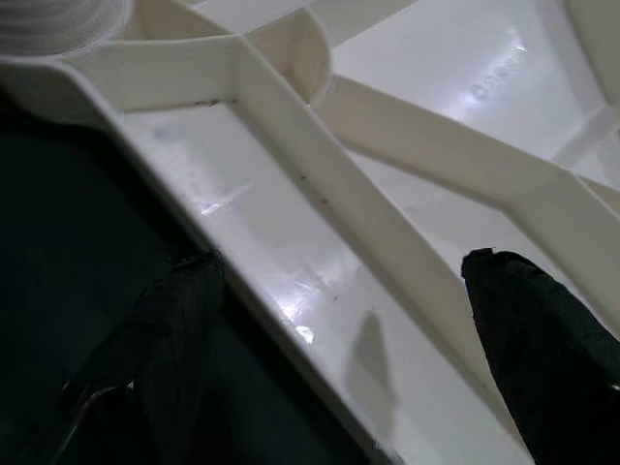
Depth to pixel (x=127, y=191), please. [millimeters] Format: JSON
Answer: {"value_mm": 136}
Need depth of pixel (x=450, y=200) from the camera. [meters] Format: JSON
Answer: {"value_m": 0.185}
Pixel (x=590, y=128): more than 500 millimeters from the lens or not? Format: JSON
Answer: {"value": false}
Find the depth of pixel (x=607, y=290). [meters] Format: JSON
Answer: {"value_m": 0.184}
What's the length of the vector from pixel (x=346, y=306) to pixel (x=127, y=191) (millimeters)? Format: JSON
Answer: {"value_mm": 89}
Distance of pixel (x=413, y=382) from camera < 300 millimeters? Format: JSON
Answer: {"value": true}
